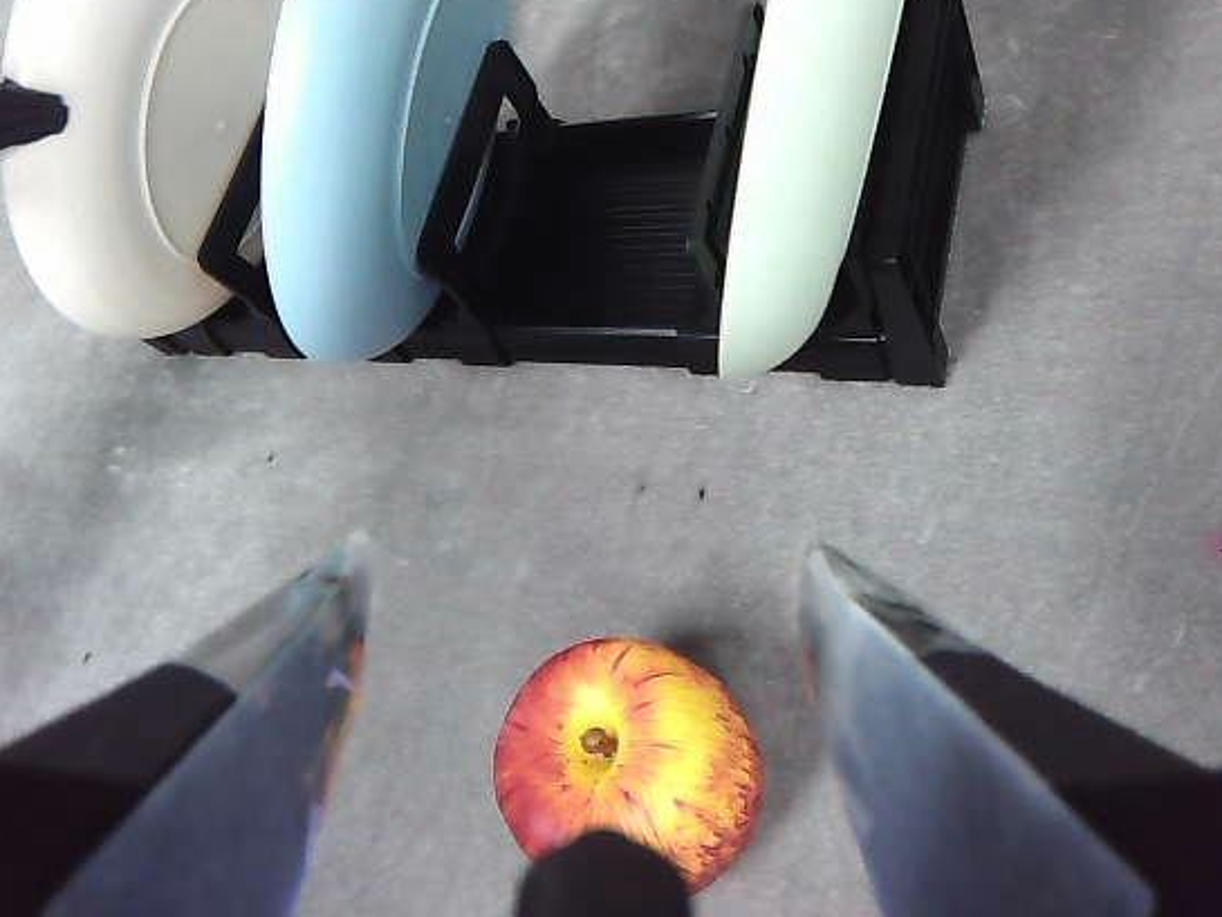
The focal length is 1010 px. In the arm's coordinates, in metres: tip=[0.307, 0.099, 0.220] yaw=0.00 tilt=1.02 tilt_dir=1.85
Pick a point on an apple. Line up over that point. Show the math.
Apple: at (626, 749)
Where the gripper would land: (875, 837)
Gap right in the image ~ -0.052 m
Gap up in the image ~ 0.014 m
Image right, in the arm's axes = (cos(yaw), sin(yaw)) = (cos(0.00), sin(0.00)) = (1.000, 0.000)
Image up, in the arm's axes = (-sin(yaw), cos(yaw)) = (0.000, 1.000)
Move = gap right * image right + gap up * image up = -0.052 * (1.000, 0.000) + 0.014 * (0.000, 1.000) = (-0.052, 0.014) m
Target = tip + move = (0.307, 0.099) + (-0.052, 0.014) = (0.255, 0.113) m
Length of the move = sqrt((-0.052)**2 + 0.014**2) = 0.054 m
Lined up to begin with (within 0.02 m)? 0.054 >= 0.02, so no
